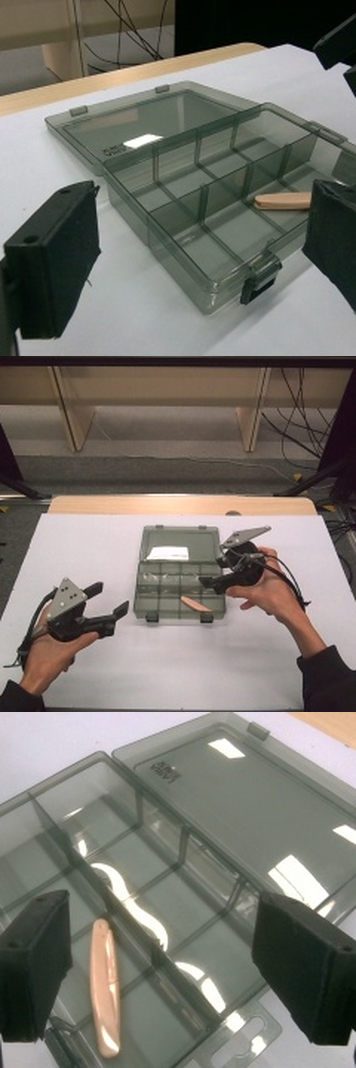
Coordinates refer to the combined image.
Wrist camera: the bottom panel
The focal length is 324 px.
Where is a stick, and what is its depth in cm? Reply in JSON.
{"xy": [106, 997], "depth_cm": 18.6}
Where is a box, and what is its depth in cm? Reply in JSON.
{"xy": [3, 851], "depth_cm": 25.2}
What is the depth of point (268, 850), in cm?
23.9
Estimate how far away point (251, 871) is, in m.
0.232
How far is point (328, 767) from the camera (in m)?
0.274
